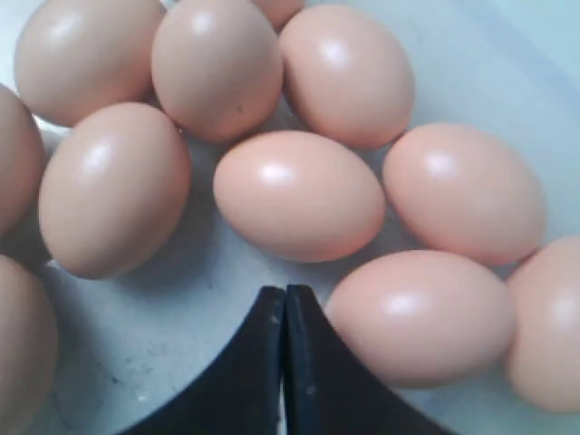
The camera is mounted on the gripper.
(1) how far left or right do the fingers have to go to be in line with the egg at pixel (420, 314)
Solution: Right by 3.8 centimetres.
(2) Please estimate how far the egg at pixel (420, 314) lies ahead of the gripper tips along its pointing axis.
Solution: 0.6 centimetres.
